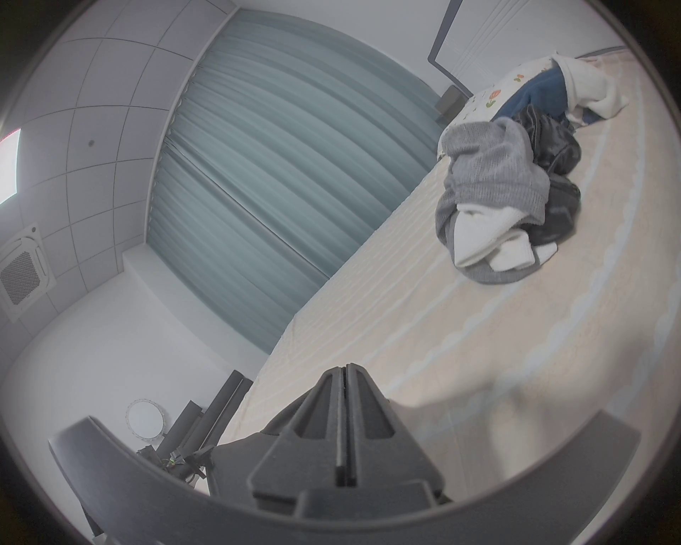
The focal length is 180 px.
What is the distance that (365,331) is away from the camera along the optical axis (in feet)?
1.20

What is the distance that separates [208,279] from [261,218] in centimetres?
115.6

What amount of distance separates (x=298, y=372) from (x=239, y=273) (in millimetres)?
1696

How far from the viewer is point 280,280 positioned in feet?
5.91

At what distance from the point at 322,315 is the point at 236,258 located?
1.50m

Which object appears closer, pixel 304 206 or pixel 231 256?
pixel 304 206

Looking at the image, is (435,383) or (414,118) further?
(414,118)

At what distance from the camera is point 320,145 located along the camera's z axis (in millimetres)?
1236

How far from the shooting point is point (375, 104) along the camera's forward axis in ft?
3.45

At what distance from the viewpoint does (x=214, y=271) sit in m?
1.90

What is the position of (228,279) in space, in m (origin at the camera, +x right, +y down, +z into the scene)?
(-1.286, 0.086, 1.919)

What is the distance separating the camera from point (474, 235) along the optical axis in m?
0.17

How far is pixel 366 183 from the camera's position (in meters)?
1.30

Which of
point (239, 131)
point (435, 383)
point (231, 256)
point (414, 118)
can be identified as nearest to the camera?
point (435, 383)

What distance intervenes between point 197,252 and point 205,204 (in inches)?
24.33

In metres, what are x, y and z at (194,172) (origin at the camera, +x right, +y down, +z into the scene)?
(-1.473, -1.008, 1.413)

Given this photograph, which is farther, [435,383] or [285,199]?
[285,199]

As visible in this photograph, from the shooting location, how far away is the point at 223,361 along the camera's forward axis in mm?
1967

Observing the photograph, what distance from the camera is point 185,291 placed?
6.787 feet

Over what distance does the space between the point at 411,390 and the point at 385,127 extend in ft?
5.06

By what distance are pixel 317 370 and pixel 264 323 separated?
6.404 ft

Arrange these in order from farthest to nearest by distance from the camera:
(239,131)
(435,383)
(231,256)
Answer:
(231,256), (239,131), (435,383)

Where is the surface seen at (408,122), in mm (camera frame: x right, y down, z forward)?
(507, -1106, 1083)
